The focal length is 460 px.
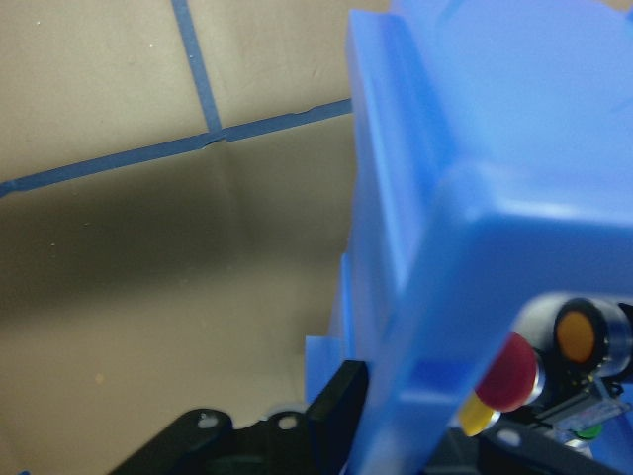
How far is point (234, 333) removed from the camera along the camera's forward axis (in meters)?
0.370

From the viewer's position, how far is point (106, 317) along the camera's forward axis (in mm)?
362

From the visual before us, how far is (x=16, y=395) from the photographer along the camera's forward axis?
374mm

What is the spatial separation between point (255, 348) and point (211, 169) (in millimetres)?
148

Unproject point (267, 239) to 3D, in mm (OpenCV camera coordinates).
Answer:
(-41, 2, 352)

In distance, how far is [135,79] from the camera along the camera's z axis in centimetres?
32.0

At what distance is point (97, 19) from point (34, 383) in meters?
0.287

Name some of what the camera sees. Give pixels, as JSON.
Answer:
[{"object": "box wall", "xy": [445, 248]}]

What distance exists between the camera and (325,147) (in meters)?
0.337

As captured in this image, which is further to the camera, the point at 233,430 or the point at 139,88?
the point at 139,88

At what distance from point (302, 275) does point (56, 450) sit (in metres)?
0.261

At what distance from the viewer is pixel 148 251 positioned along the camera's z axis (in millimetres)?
351

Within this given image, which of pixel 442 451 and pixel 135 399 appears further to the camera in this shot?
pixel 135 399

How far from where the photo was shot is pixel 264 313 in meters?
0.367

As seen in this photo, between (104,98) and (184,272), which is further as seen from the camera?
(184,272)

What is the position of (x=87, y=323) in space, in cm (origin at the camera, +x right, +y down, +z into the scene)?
(-18.5, 6.7, 36.2)

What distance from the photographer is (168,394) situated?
38.1 centimetres

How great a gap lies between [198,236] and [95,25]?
6.30 inches
